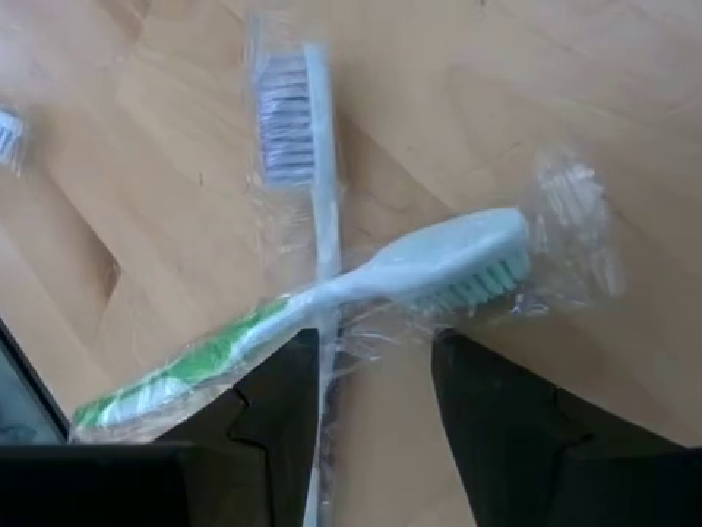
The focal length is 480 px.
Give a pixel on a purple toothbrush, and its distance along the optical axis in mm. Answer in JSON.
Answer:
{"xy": [306, 163], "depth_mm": 108}

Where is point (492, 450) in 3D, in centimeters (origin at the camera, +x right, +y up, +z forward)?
(2.3, -3.0, 7.6)

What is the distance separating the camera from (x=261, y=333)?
12.1cm

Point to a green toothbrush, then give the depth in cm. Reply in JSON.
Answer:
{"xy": [328, 299], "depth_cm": 10.8}

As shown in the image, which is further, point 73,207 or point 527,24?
point 73,207

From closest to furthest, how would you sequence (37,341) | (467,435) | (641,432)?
(641,432) → (467,435) → (37,341)

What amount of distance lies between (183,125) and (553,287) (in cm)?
10.7

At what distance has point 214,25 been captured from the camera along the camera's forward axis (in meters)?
0.122

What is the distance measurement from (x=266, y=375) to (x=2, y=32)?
0.186 m

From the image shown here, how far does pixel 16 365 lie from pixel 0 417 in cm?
47.8

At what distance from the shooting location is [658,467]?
0.043 m

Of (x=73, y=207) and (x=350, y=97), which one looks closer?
(x=350, y=97)

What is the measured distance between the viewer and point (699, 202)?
0.079m

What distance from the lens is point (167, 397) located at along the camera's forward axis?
149mm

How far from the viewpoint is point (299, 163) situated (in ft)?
0.357

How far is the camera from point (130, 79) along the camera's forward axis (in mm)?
142

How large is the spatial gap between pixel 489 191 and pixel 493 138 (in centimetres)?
1.0

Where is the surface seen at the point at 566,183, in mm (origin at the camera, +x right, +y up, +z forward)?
(40, 15, 89)

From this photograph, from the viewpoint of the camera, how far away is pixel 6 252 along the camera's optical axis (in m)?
0.202
